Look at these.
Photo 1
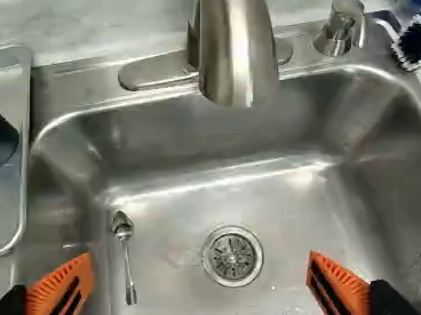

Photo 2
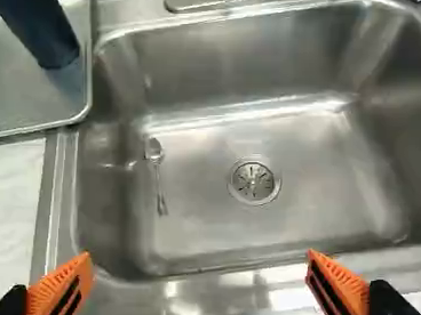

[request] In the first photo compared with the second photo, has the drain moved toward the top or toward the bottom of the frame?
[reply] toward the bottom
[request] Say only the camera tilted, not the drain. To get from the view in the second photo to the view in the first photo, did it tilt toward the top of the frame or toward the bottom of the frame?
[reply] toward the top of the frame
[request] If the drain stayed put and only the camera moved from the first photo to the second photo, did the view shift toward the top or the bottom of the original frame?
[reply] the bottom
